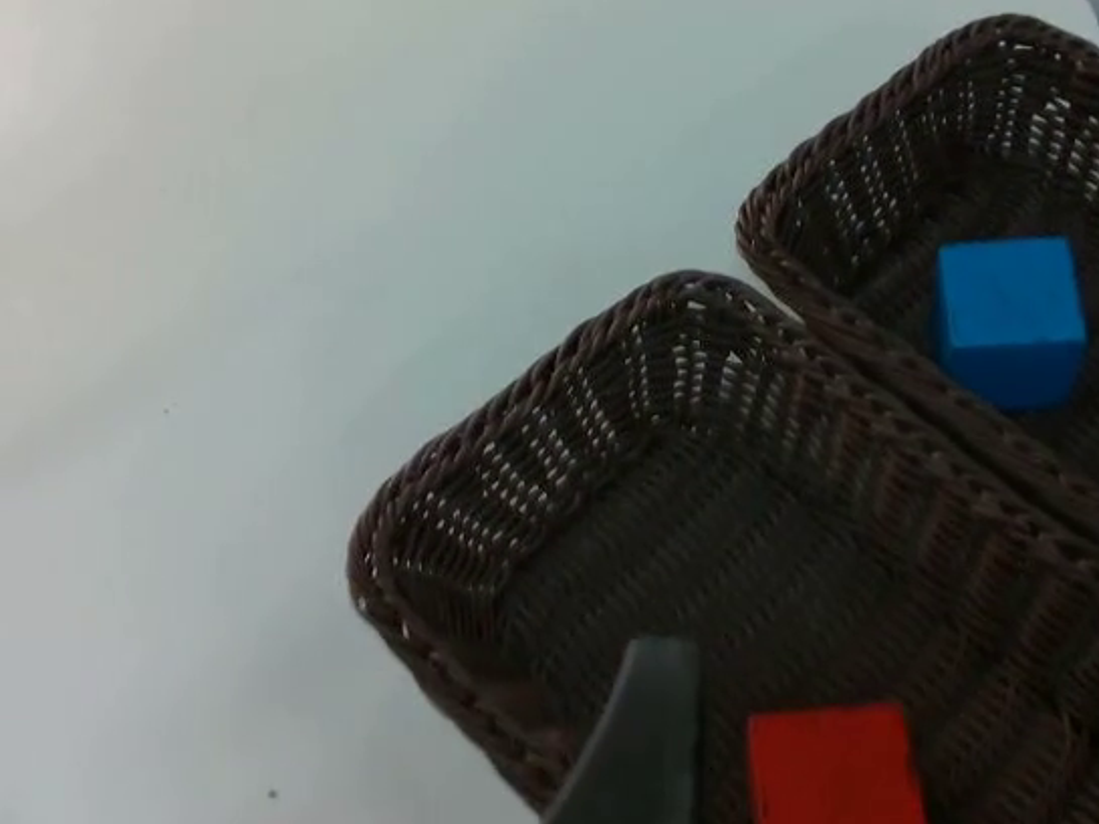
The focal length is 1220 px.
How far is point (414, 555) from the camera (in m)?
0.448
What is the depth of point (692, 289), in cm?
48.9
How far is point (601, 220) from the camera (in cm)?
59.2
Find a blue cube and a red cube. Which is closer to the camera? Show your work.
Blue cube: pixel (1007, 319), depth ~ 47.1 cm
Red cube: pixel (831, 774), depth ~ 38.5 cm
Comparison: 38.5 < 47.1
Closer to the camera: red cube
